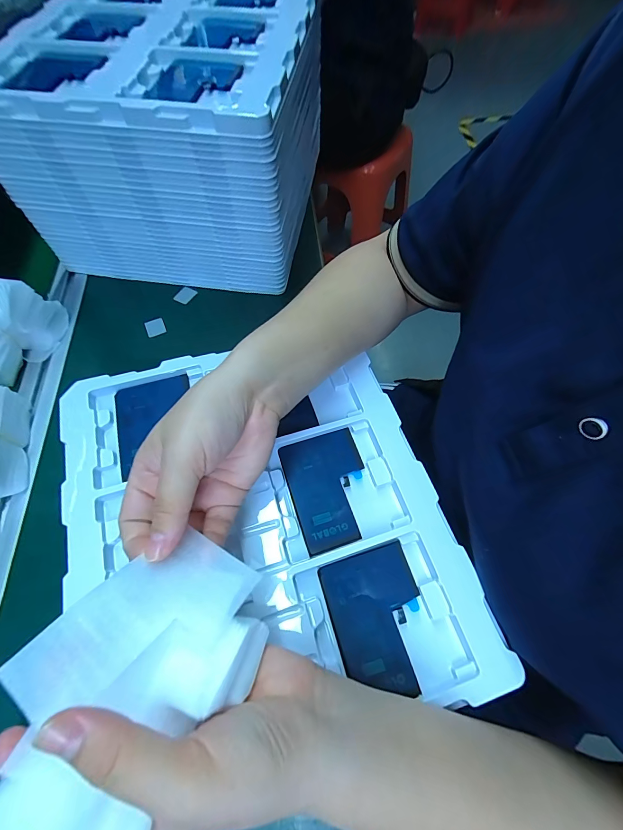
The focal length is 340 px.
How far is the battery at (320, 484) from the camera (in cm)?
28.3
